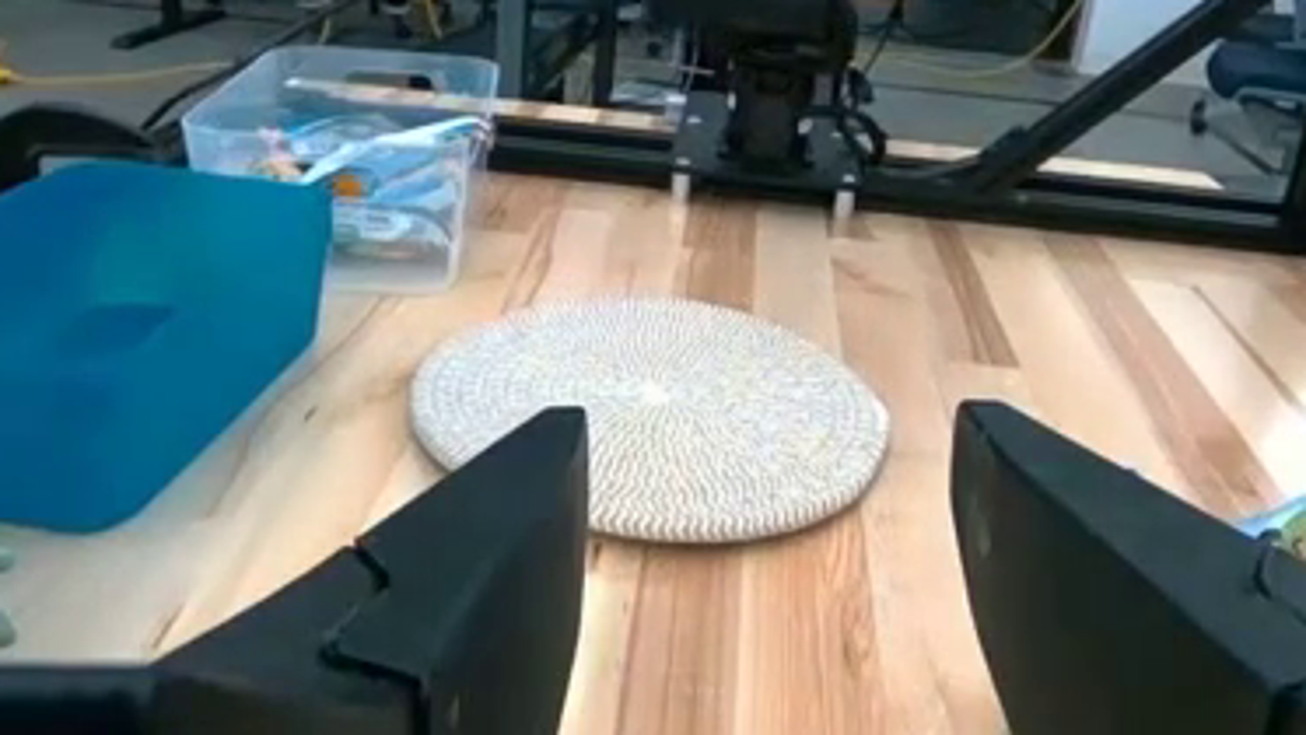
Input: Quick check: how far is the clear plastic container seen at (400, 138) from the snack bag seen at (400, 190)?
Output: 0.040 meters or so.
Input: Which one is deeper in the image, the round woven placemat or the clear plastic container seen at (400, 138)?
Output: That's the clear plastic container.
